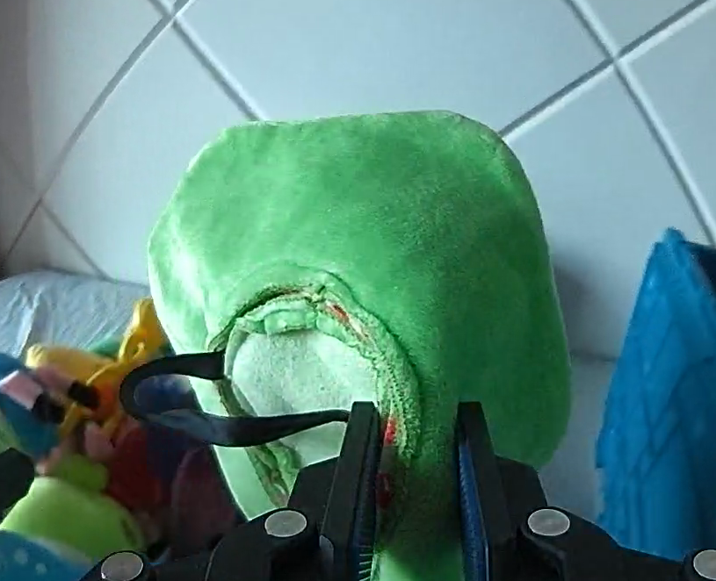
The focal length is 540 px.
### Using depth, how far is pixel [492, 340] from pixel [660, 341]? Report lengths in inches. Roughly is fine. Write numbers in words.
twelve inches

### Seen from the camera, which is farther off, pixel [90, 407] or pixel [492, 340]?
pixel [90, 407]

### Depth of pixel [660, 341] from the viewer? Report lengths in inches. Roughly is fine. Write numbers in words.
fifteen inches

